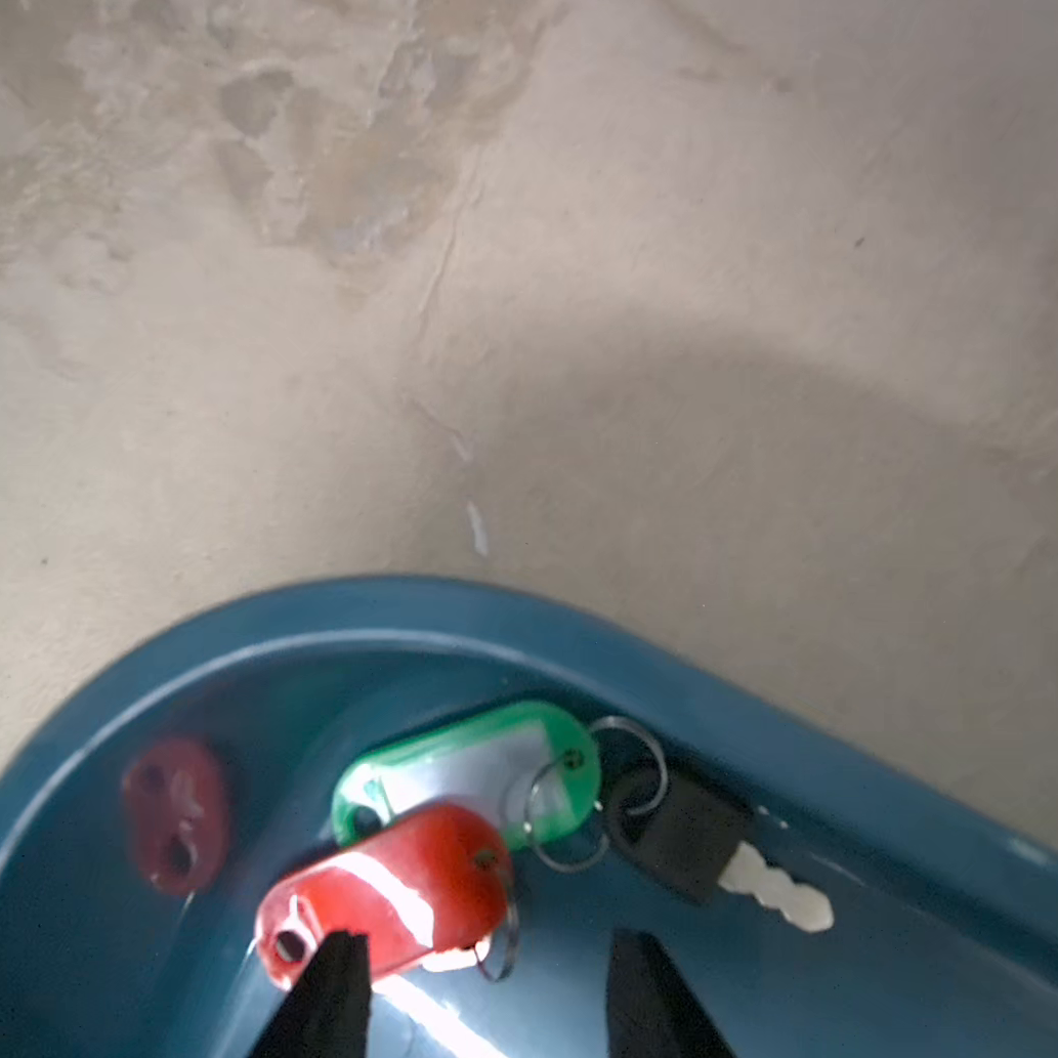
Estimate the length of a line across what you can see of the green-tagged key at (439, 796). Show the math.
Real span ≈ 4.9 cm
Opposite edges: (332, 825), (598, 754)
Span in pixels = √((598 - 332)² + (825 - 754)²) = 275 px
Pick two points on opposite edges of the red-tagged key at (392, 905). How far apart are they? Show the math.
Real span ≈ 4.8 cm
Opposite edges: (266, 969), (505, 849)
Span in pixels = √((505 - 266)² + (969 - 849)²) = 267 px
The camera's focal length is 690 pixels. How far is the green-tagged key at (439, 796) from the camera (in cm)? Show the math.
Distance from the camera = focal length × real span / span in pixels = 690 × 4.9 / 275 = 12.3 cm
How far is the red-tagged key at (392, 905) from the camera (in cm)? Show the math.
Distance from the camera = focal length × real span / span in pixels = 690 × 4.8 / 267 = 12.4 cm
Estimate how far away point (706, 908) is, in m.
0.12
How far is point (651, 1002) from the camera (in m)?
0.08
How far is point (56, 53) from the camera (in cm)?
14.3
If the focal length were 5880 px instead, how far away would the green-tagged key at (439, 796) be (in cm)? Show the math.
Distance from the camera = focal length × real span / span in pixels = 5880 × 4.9 / 275 = 104.8 cm
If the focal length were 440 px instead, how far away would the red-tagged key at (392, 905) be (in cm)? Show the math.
Distance from the camera = focal length × real span / span in pixels = 440 × 4.8 / 267 = 7.9 cm
